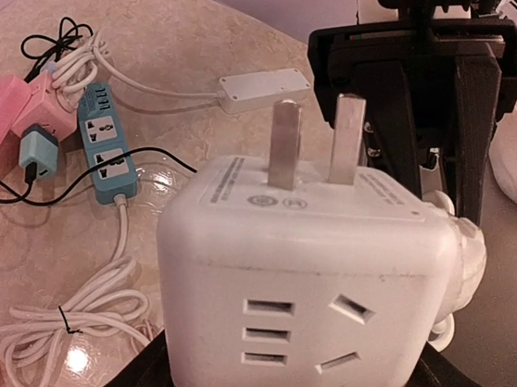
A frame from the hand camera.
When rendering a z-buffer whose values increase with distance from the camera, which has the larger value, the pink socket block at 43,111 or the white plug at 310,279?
The pink socket block
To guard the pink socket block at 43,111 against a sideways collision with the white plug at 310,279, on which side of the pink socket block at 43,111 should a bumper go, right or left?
Right
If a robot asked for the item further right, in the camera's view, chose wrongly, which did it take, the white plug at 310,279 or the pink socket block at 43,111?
The pink socket block
